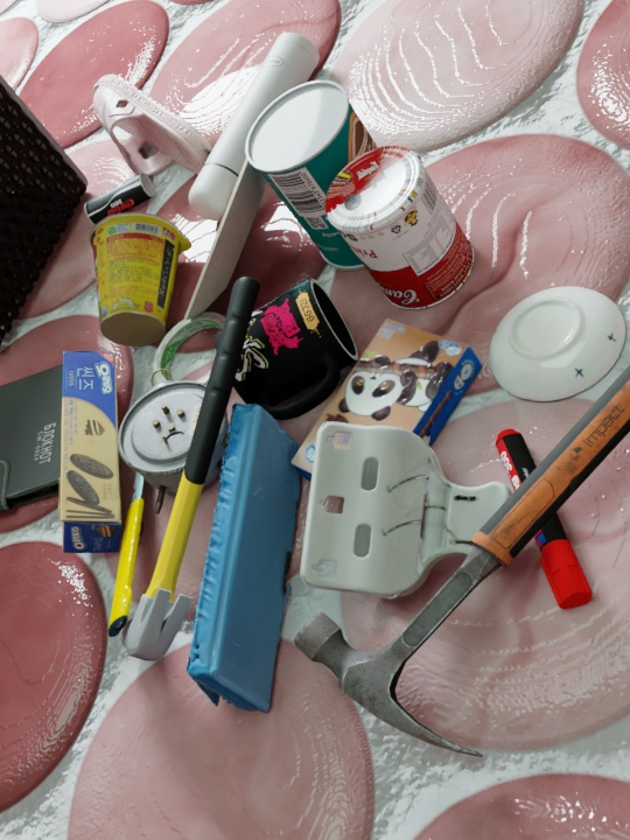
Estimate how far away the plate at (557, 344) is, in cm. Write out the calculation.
Edge pixels: (490, 343), (625, 342)
Actual size across the line of sight ≈ 10.4 cm
Size in pixels = √((625 − 490)² + (343 − 342)²) = 135 px
Focal length ≈ 1070 px
Depth = focal length × actual size / size in pixels = 1070 × 10.4 / 135 = 82.4 cm
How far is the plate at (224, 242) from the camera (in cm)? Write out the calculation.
Edge pixels: (250, 165), (190, 318)
Actual size across the line of sight ≈ 15.8 cm
Size in pixels = √((250 − 190)² + (318 − 165)²) = 164 px
Depth = focal length × actual size / size in pixels = 1070 × 15.8 / 164 = 103.1 cm
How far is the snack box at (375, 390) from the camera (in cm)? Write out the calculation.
Edge pixels: (407, 325), (308, 477)
Actual size across the line of sight ≈ 14.8 cm
Size in pixels = √((407 − 308)² + (477 − 325)²) = 181 px
Depth = focal length × actual size / size in pixels = 1070 × 14.8 / 181 = 87.5 cm
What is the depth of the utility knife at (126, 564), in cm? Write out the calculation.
Edge pixels: (142, 475), (115, 636)
Actual size across the line of sight ≈ 14.5 cm
Size in pixels = √((142 − 115)² + (636 − 475)²) = 163 px
Depth = focal length × actual size / size in pixels = 1070 × 14.5 / 163 = 95.2 cm
